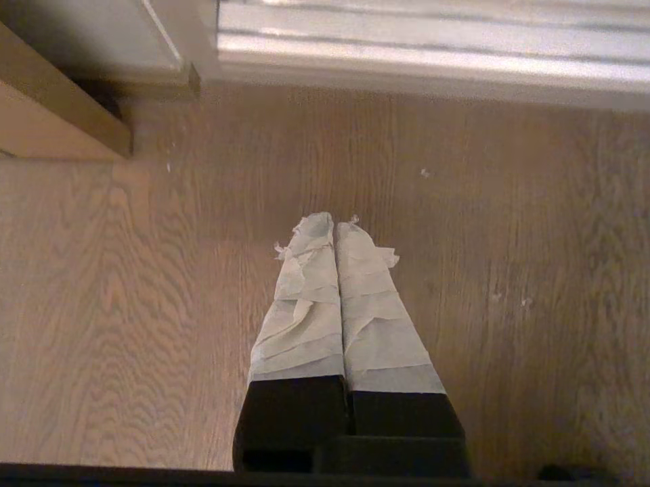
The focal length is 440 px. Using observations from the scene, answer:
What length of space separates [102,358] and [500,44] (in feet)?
2.105

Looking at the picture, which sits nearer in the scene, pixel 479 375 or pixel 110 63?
pixel 110 63

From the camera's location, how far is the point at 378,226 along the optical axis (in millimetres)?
596

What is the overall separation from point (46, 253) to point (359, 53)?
48.2cm

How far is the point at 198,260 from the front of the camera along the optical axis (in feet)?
1.891

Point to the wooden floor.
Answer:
[56, 305]

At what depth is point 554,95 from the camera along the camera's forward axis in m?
0.602

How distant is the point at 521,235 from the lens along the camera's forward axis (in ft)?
2.002

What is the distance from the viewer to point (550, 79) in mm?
566

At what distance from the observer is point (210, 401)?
569 mm

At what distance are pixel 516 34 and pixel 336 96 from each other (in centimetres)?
22.6

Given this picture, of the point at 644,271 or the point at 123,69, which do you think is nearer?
the point at 123,69

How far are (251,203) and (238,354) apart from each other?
0.657 ft

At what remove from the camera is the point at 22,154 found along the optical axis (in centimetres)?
53.4

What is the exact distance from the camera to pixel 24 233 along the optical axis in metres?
0.561

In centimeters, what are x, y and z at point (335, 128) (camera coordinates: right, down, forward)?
(1.3, -15.4, 59.8)

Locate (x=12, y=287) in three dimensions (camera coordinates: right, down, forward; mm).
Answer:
(-421, 60, 557)
